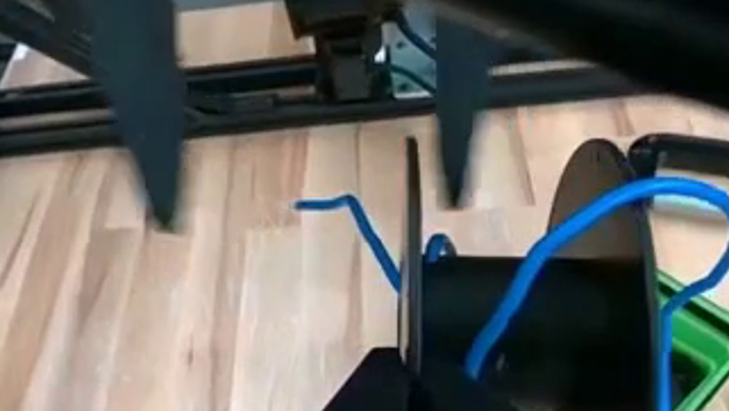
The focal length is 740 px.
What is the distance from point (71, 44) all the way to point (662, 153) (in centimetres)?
46.6

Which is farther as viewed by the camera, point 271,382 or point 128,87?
point 271,382

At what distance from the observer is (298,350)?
48.9 cm

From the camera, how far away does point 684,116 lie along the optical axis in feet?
1.950

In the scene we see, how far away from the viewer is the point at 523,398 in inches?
4.97

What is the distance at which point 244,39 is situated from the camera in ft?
2.370

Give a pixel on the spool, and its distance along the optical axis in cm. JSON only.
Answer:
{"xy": [566, 355], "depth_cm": 12.4}

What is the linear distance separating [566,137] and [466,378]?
530 mm

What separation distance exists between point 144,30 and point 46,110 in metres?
0.589

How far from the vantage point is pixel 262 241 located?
1.820ft

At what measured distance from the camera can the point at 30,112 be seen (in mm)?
674

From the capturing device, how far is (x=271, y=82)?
0.656 m

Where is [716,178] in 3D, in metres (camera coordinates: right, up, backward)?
(0.260, 0.019, -0.549)

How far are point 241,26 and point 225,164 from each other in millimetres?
190

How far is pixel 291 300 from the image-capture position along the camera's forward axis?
517mm

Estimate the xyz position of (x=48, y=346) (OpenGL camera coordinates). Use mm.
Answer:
(-229, -102, -513)

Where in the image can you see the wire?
(673, 189)

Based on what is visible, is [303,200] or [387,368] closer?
[387,368]

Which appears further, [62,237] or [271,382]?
[62,237]
